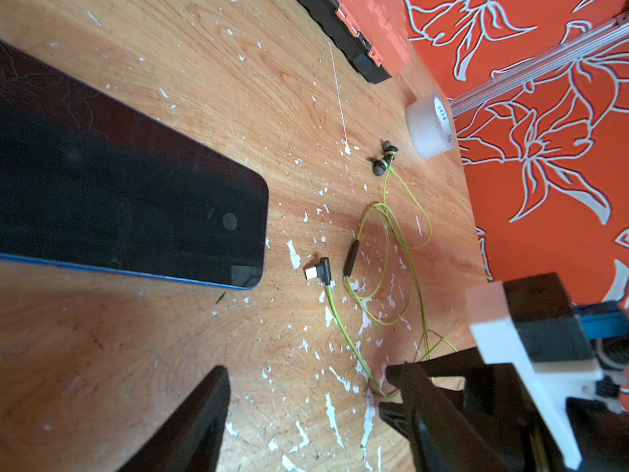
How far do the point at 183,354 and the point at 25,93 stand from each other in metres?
0.116

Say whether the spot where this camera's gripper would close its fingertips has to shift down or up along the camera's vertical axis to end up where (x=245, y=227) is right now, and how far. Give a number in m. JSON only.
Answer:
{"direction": "up", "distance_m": 0.053}

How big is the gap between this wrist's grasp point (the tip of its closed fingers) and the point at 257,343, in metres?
0.066

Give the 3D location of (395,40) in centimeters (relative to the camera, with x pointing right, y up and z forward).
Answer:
(9.2, 20.8, 29.6)

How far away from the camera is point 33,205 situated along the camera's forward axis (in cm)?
9.4

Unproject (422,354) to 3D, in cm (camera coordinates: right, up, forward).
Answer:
(12.1, -12.5, 30.3)

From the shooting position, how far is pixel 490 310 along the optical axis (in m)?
0.144

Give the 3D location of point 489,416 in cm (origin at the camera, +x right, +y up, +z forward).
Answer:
(11.9, -11.5, 18.4)

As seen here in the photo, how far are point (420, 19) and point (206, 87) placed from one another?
2.008 feet

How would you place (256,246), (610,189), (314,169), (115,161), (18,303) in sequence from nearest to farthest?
(18,303)
(115,161)
(256,246)
(314,169)
(610,189)

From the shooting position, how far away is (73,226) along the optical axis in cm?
10.1

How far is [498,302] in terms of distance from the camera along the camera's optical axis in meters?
0.144

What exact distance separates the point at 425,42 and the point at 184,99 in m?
0.675

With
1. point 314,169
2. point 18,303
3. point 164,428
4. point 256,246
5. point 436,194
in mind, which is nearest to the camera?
point 164,428

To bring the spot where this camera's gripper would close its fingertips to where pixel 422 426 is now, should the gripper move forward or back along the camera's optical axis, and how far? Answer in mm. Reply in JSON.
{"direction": "back", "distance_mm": 23}

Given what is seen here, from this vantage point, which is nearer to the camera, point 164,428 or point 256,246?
point 164,428

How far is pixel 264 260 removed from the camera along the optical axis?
0.533ft

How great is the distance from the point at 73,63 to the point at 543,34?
907 millimetres

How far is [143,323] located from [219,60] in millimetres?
157

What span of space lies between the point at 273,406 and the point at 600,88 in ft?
2.996

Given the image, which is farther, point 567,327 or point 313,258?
point 313,258

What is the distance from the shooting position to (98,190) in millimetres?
108

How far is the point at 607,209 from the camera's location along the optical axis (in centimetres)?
57.7

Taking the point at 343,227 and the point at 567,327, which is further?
the point at 343,227

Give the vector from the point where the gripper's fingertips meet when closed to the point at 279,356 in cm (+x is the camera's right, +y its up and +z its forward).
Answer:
(-2.1, -2.1, 6.7)

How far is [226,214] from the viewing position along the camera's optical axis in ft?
0.491

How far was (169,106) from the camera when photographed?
142 mm
